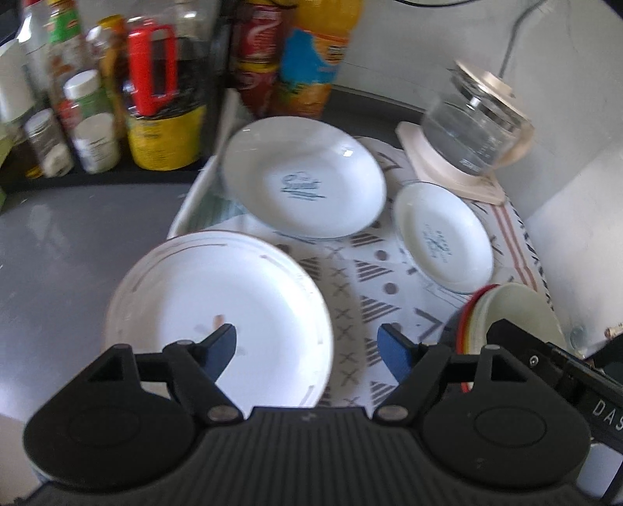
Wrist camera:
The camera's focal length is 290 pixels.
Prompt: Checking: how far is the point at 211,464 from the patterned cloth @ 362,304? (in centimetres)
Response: A string stretched from the point at 211,464 to the patterned cloth @ 362,304 would measure 27.5 cm.

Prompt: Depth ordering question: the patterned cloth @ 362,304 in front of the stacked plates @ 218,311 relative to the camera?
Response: Nope.

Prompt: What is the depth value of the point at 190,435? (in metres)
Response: The camera sees the point at 190,435 at a depth of 0.049 m.

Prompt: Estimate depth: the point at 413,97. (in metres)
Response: The range from the camera to the point at 413,97 is 0.461 m.

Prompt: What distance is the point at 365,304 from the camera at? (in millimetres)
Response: The point at 365,304 appears at a camera distance of 307 mm.

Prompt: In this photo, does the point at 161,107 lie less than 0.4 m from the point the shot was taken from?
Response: Yep.

